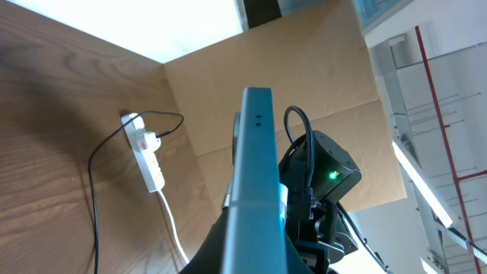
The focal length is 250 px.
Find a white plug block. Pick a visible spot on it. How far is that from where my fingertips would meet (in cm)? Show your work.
Where the fingertips would meet: pixel (243, 225), depth ≈ 9.5 cm
White plug block: pixel (139, 136), depth ≈ 61.7 cm
Ahead = object depth - fingertip depth = 61.7 - 9.5 = 52.2 cm
Right of the fingertips ≈ -26.4 cm
Down from the fingertips ≈ -3.6 cm
Total distance = √(ahead² + right² + down²) = √(52.2² + (-26.4)² + (-3.6)²) = 58.6 cm
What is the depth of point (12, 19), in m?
0.406
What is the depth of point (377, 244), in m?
3.732
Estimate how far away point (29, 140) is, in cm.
36.7
